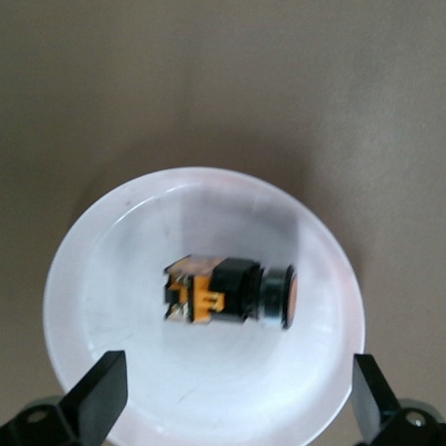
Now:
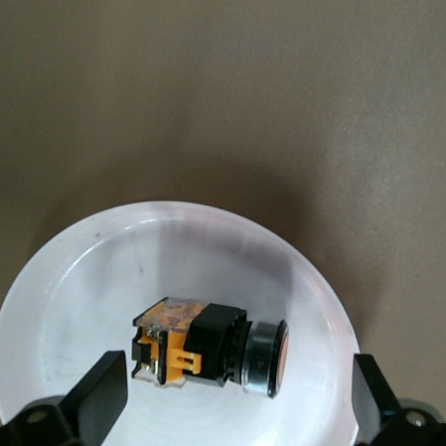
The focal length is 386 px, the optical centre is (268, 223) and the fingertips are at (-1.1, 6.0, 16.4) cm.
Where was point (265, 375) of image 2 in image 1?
[278, 309]
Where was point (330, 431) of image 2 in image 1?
[337, 368]
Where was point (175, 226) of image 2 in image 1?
[194, 193]
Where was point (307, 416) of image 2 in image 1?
[317, 355]
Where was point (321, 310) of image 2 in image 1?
[325, 258]
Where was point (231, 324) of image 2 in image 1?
[246, 271]
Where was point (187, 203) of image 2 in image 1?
[204, 168]
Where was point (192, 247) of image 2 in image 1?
[210, 210]
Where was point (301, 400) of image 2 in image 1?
[311, 341]
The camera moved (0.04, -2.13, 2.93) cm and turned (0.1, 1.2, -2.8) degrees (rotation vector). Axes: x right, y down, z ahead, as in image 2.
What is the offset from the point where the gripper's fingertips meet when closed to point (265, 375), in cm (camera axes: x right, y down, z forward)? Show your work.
Match in image 1: (278, 309)
Lens distortion: small
With the camera's turn undone = (278, 309) rotated by (-0.1, -1.2, 2.8) degrees = (266, 310)
Parallax in y = 310 − 375 = -65 px
Pixels from centre = 310 − 223 = 87 px
Depth = (focal length × move down − pixels from centre × move ahead) ÷ parallax = (386 × (-2.13) − 87 × 2.93) ÷ (-65) = (-822.18 − 254.91) ÷ (-65) = -1077.09 ÷ (-65) = 16.6 cm
Right of the camera = (x − centre x) × depth ÷ focal length = (265 − 268) × 16.6 ÷ 386 = -0.1 cm
Down from the camera = (y − centre y) × depth ÷ focal length = (375 − 223) × 16.6 ÷ 386 = 6.5 cm
Offset = (right, down, depth) − fingertips = (-0.1, 6.5, 16.6) − (-1.1, 6.0, 16.4) = (1.0, 0.5, 0.2) cm
Is that point where the fingertips would close? yes
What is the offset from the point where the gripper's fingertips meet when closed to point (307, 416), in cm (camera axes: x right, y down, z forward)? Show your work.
Match in image 1: (317, 355)
Lens distortion: small
With the camera's turn undone = (317, 355) rotated by (-0.1, -1.2, 2.8) degrees = (302, 357)
Parallax in y = 357 − 416 = -59 px
Pixels from centre = 357 − 223 = 134 px
Depth = (focal length × move down − pixels from centre × move ahead) ÷ parallax = (386 × (-2.13) − 134 × 2.93) ÷ (-59) = (-822.18 − 392.62) ÷ (-59) = -1214.8 ÷ (-59) = 20.6 cm
Right of the camera = (x − centre x) × depth ÷ focal length = (307 − 268) × 20.6 ÷ 386 = 2.1 cm
Down from the camera = (y − centre y) × depth ÷ focal length = (416 − 223) × 20.6 ÷ 386 = 10.3 cm
Offset = (right, down, depth) − fingertips = (2.1, 10.3, 20.6) − (-1.1, 6.0, 16.4) = (3.2, 4.3, 4.2) cm
Is that point where the fingertips would close? no
